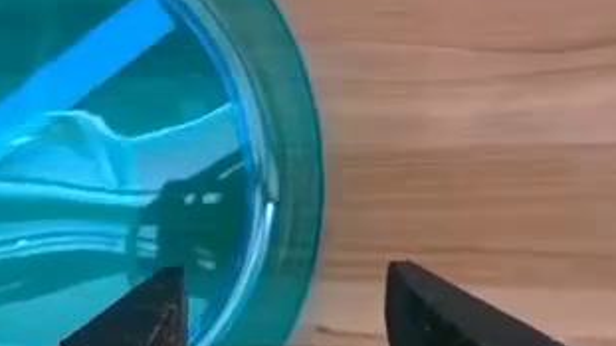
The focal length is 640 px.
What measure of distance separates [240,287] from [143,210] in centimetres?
3.1

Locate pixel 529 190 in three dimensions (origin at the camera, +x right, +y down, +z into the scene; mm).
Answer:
(49, 4, 151)

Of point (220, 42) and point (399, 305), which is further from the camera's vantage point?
point (220, 42)

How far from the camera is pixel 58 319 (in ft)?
0.522

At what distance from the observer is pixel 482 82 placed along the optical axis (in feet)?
0.490

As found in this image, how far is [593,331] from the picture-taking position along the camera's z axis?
0.500ft

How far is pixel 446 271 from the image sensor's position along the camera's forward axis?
0.153m

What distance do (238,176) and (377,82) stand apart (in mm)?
39

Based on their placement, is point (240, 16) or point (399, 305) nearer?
point (399, 305)

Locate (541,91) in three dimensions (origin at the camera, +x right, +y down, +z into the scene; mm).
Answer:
(51, -18, 149)

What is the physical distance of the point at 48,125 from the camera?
0.155 m

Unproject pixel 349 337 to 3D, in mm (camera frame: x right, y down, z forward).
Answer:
(9, 39, 155)

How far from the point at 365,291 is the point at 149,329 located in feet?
0.280

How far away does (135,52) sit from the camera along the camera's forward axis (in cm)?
15.3

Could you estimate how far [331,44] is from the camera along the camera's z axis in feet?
0.494

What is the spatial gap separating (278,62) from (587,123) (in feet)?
0.228

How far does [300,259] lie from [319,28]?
2.15 inches

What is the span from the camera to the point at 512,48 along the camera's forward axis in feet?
0.488

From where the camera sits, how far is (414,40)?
150 mm

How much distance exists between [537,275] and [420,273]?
0.061 m
